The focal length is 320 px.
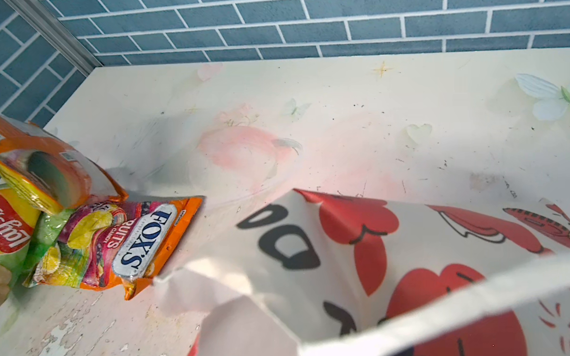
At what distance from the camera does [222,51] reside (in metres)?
0.645

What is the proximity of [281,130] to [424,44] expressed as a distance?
258 millimetres

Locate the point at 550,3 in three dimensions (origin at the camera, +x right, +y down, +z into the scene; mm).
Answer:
(347, -217, 350)

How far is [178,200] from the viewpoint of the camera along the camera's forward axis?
17.66 inches

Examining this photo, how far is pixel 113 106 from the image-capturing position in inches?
26.58

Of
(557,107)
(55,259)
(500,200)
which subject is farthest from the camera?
(55,259)

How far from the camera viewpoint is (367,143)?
1.327 feet

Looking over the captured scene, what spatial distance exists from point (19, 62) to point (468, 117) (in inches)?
32.59

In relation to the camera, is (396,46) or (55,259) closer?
(55,259)

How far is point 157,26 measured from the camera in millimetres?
659

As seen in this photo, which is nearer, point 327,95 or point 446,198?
point 446,198

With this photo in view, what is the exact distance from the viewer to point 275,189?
42.1 cm

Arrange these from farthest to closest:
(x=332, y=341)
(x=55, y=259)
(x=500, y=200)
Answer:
(x=55, y=259) → (x=500, y=200) → (x=332, y=341)

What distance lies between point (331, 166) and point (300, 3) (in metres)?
0.261

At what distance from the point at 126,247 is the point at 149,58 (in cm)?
48.1

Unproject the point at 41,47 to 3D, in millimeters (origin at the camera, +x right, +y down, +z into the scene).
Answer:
(-472, -248, 766)

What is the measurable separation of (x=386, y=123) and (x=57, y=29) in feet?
2.344

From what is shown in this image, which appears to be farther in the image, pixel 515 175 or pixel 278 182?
pixel 278 182

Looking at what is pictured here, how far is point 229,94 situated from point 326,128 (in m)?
0.200

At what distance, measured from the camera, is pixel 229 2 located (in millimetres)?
551

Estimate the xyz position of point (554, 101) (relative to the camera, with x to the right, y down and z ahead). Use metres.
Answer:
(0.332, -0.090, 0.329)

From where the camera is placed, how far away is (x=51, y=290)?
0.486 meters

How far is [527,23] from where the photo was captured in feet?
1.242
